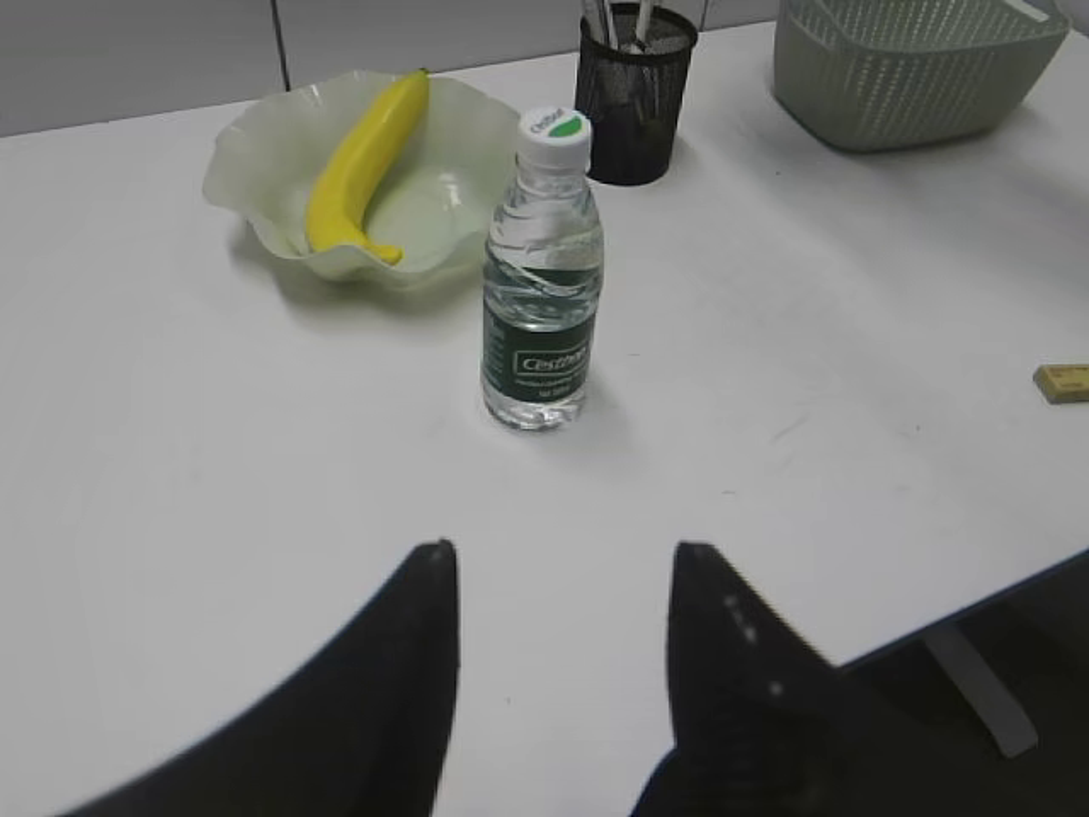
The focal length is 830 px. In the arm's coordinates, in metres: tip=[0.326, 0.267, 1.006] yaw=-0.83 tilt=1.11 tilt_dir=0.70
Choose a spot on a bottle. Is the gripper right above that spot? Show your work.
Bottle: at (547, 245)
Spot straight below the gripper: below the image
Gap right in the image ≈ 0.007 m
Gap up in the image ≈ 0.234 m
Image right, in the arm's axes = (cos(yaw), sin(yaw)) = (cos(-0.83), sin(-0.83)) = (0.675, -0.738)
Image up, in the arm's axes = (-sin(yaw), cos(yaw)) = (0.738, 0.675)
Move = gap right × image right + gap up × image up = 0.007 × (0.675, -0.738) + 0.234 × (0.738, 0.675) = (0.177, 0.153) m
New position = tip + move = (0.326, 0.267) + (0.177, 0.153) = (0.503, 0.420) m
Length of the move = √(0.177² + 0.153²) = 0.234 m
Lined up (within 0.02 m)? 0.234 ≥ 0.02, so no
